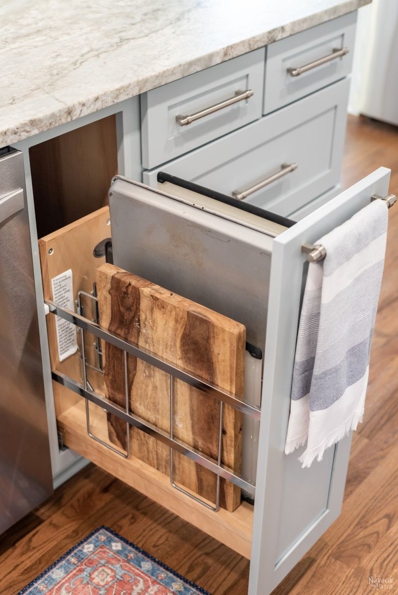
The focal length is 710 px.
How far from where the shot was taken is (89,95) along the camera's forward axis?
3.59 feet

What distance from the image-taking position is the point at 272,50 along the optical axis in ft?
4.82

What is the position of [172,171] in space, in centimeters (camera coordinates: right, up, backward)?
(-5, 24, -133)

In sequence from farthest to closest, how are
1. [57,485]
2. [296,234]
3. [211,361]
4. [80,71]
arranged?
[57,485] → [80,71] → [211,361] → [296,234]

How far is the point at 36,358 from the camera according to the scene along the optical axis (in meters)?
1.22

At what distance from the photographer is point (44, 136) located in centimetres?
107

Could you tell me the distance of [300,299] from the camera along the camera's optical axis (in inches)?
36.0

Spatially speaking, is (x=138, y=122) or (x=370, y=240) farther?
(x=138, y=122)

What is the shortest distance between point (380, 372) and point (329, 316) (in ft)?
3.21

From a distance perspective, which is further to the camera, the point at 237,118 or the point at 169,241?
the point at 237,118

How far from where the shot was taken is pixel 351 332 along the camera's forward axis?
3.23 feet

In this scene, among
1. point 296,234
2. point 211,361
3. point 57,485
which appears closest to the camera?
point 296,234

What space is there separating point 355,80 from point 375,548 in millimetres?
2365

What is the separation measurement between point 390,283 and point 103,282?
1293 mm

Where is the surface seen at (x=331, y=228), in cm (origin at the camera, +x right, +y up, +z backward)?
(17, 9, -92)

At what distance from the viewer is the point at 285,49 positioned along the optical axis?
59.2 inches

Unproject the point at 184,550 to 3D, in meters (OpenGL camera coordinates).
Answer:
(-0.03, -0.49, -1.37)

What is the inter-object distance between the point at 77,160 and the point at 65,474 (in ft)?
2.07

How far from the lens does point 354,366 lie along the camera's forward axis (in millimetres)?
1032

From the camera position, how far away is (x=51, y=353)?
4.16 feet

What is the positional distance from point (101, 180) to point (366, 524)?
86cm

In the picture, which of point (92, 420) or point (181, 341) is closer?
point (181, 341)

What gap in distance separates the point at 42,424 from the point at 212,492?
34cm
